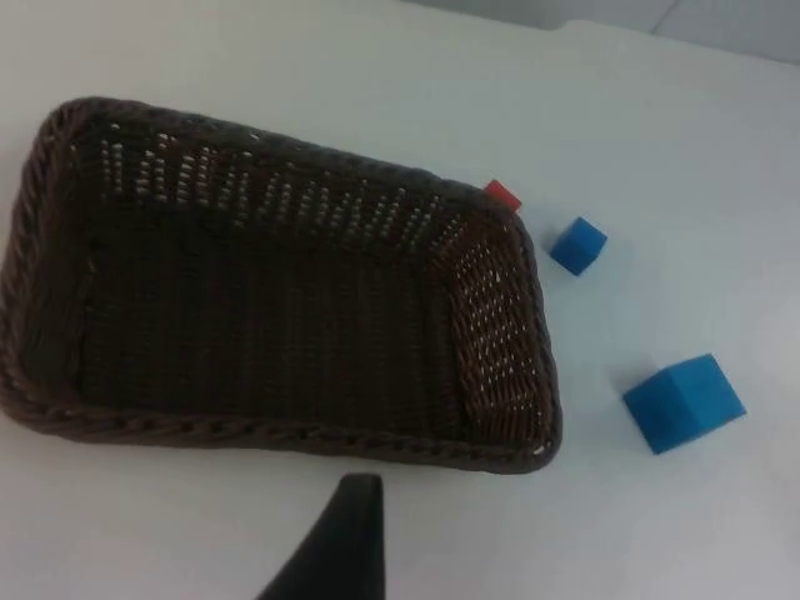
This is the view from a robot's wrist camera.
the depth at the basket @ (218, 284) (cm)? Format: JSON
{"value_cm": 46.0}
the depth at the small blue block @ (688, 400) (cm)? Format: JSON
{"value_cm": 51.6}
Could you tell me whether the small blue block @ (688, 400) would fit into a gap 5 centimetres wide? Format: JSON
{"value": false}
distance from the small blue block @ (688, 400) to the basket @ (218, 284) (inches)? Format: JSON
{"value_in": 12.4}
